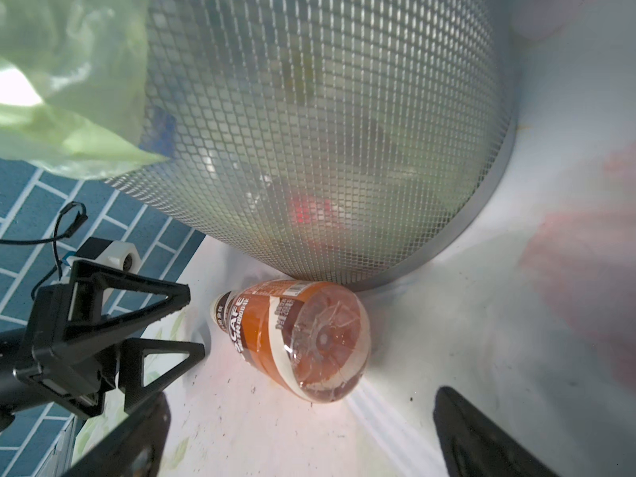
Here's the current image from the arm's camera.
The distance separating the brown bottle from the fingertips is four centimetres.
